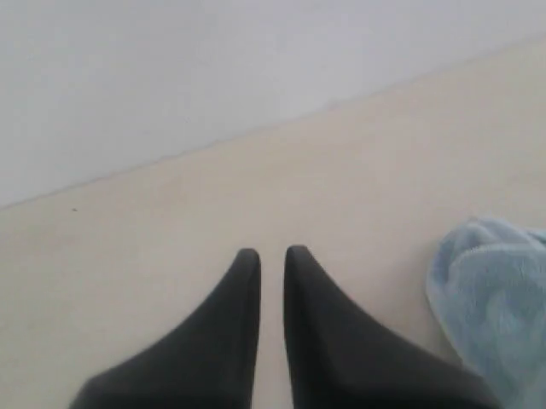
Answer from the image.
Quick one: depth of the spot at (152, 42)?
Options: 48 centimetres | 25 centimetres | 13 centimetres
48 centimetres
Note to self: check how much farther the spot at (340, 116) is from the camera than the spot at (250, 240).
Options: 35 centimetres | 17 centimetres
17 centimetres
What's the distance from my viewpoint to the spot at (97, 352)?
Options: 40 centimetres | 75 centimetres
40 centimetres
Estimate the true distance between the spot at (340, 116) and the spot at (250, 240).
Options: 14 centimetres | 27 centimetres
27 centimetres
